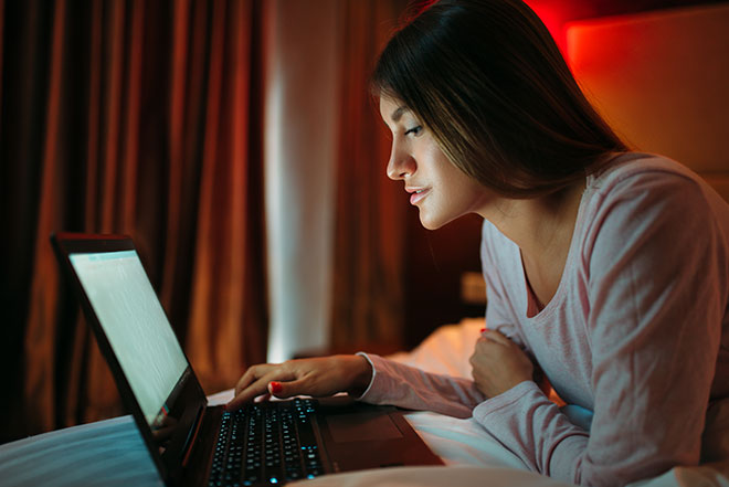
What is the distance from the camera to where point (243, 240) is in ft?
7.88

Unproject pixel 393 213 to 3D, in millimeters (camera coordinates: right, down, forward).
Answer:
(164, -167, 3039)

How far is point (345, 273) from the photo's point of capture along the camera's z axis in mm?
2924

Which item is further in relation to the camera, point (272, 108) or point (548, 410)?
point (272, 108)

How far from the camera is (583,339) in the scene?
823 millimetres

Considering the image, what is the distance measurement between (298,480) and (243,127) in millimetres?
1989

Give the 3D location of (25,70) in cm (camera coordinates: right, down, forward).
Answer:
(-101, -52, 162)

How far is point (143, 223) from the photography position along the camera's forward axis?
2.03 metres

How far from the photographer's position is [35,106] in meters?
1.66

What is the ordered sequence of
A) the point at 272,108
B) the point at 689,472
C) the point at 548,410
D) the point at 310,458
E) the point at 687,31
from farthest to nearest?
the point at 272,108 → the point at 687,31 → the point at 548,410 → the point at 310,458 → the point at 689,472

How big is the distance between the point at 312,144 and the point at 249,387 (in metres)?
2.11

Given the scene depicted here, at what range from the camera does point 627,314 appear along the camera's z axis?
62cm

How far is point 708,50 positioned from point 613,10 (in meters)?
0.47

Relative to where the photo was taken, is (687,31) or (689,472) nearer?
(689,472)

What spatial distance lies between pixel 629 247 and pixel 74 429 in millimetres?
825

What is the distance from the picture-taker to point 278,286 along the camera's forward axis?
283cm

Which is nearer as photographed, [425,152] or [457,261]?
[425,152]

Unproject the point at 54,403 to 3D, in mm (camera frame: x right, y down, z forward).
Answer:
(-994, 514, 1742)

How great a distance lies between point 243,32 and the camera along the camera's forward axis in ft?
7.72

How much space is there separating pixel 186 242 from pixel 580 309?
1734mm

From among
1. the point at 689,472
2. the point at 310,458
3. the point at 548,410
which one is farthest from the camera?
the point at 548,410

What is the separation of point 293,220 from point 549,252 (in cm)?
205

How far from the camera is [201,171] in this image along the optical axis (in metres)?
2.19
